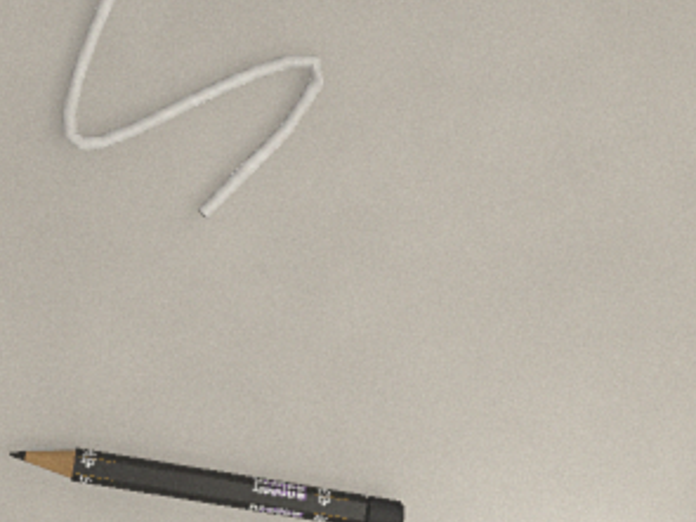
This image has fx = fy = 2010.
(1) Find the distance between the pencil @ (220, 487) and the camera. Reply in plain English.
Solution: Measured from the camera, the pencil @ (220, 487) is 0.466 meters away.
(2) Find the depth of pixel (213, 485). Reply in plain English.
Solution: Seen from the camera, pixel (213, 485) lies at a depth of 0.465 meters.
(3) How far does pixel (366, 518) lie from the point of view of this shot? Reply in plain English.
Solution: Pixel (366, 518) appears at a camera distance of 0.471 meters.
(4) Taking depth into account, what's the distance between pixel (277, 147) and the pencil @ (220, 487)? Reply in plain English.
Solution: The straight-line distance between pixel (277, 147) and the pencil @ (220, 487) is 0.082 meters.
(5) Checking: how far is pixel (74, 83) from my camera right now? Reply in plain English.
Solution: Pixel (74, 83) is at a depth of 0.471 meters.
(6) Give me the range from the camera to pixel (388, 131). Reply in plain English.
Solution: Along the camera's viewing axis, pixel (388, 131) is 0.487 meters out.
(7) What is the distance between the camera and pixel (664, 419)? Reply in plain English.
Solution: The range from the camera to pixel (664, 419) is 0.493 meters.
